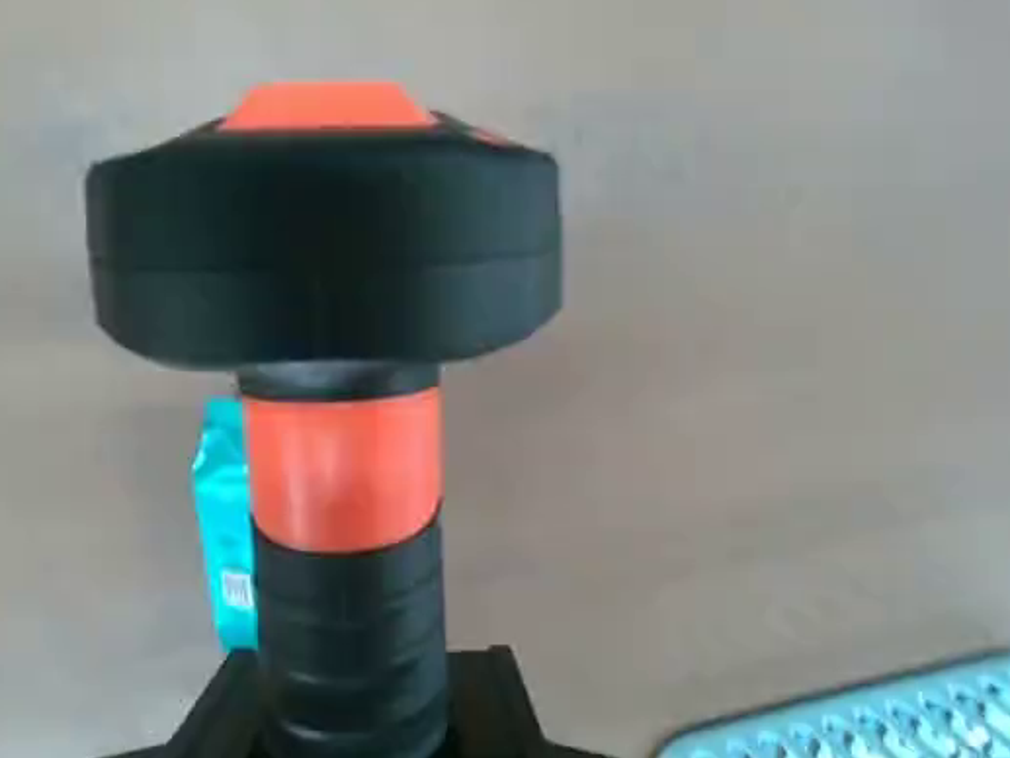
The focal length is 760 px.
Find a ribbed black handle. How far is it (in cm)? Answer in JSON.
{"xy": [350, 624], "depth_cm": 9.9}
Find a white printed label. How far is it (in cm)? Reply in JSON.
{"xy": [233, 585], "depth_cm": 31.8}
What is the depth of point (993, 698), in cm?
41.8
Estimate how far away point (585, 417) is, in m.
0.36
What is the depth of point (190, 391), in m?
0.33
